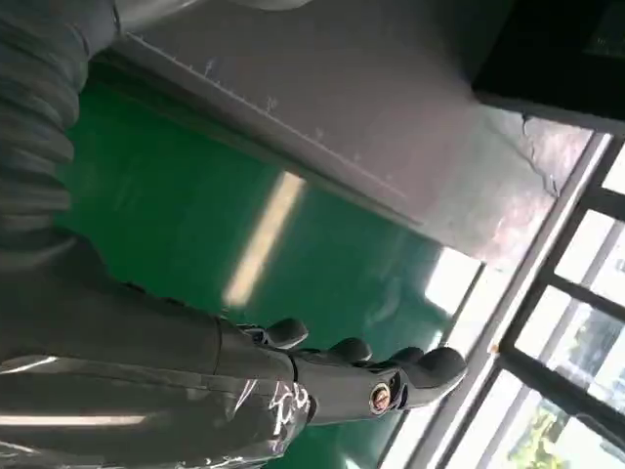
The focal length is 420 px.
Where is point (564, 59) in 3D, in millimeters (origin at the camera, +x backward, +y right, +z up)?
(-377, 239, 167)

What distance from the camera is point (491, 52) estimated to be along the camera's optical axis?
1.420 ft

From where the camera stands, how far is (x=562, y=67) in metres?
0.378

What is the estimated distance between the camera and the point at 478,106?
46.5cm

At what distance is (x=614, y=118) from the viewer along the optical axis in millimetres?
342

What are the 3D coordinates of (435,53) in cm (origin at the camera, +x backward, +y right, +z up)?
(-39.6, 11.8, 17.4)

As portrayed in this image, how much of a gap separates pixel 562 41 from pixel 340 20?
0.224 meters

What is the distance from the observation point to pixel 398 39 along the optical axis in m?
0.366

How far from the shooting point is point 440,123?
440 mm

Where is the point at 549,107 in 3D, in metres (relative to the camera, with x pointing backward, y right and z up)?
(-0.384, 0.228, 0.122)

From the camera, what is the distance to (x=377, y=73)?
0.366 m

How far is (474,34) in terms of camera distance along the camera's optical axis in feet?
1.356

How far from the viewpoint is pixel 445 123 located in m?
0.444
